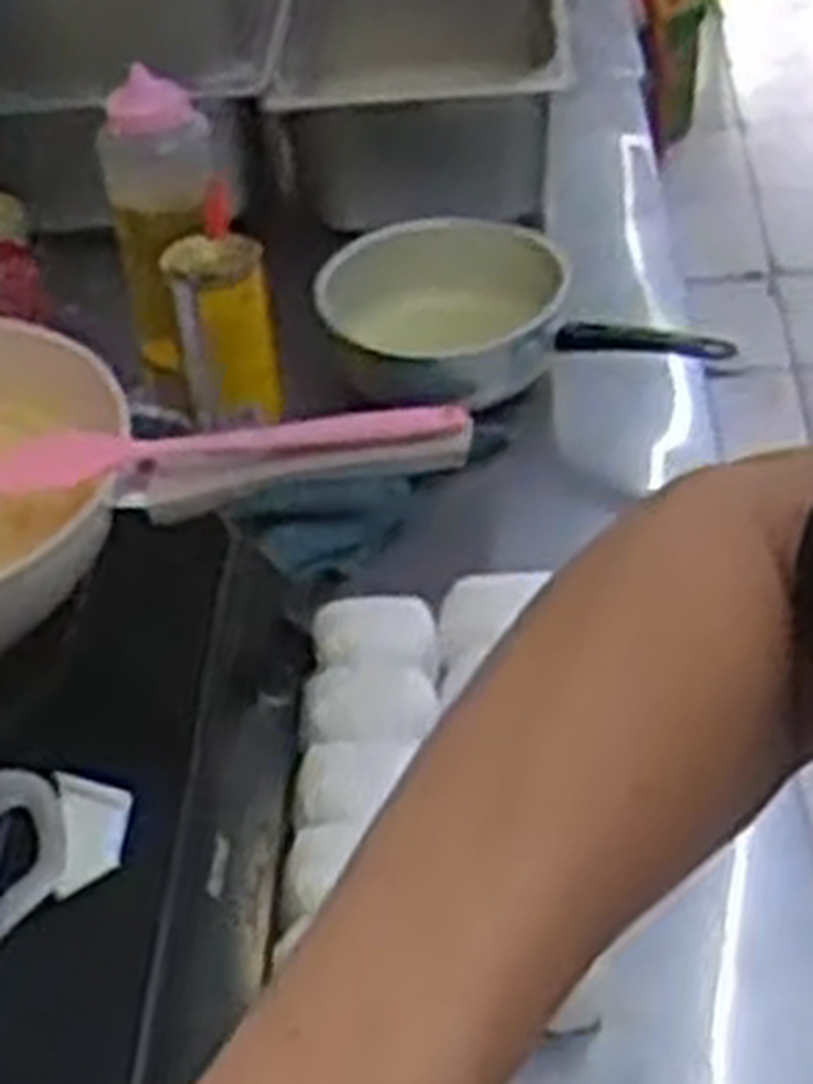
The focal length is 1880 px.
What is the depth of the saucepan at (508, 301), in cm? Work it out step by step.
Opposite edges: (313, 281), (735, 355)
Actual size ≈ 31.7 cm
Size in pixels = √((735 − 313)² + (355 − 281)²) = 428 px
Distance from the camera = focal length × actual size / size in pixels = 1880 × 31.7 / 428 = 139.2 cm
